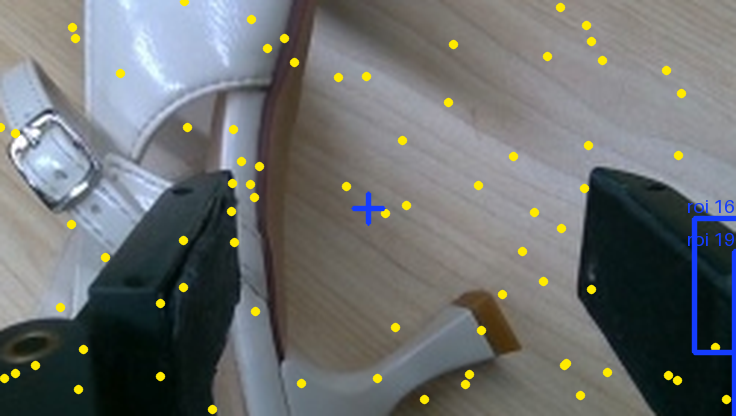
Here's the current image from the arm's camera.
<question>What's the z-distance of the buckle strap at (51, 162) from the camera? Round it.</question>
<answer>About 4 inches.</answer>
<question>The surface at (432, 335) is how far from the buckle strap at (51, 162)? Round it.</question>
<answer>About 4 inches.</answer>
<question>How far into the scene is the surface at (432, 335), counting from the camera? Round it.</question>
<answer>About 6 inches.</answer>
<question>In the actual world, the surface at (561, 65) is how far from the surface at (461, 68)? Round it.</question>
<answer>About 1 inch.</answer>
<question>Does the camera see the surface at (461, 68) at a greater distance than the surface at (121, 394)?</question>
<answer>Yes.</answer>
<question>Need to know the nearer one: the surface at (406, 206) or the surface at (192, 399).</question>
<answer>The surface at (192, 399).</answer>
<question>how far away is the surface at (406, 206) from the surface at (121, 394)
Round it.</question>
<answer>About 5 inches.</answer>
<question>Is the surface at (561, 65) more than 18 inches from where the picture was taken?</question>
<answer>No.</answer>
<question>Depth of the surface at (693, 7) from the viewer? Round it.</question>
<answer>About 7 inches.</answer>
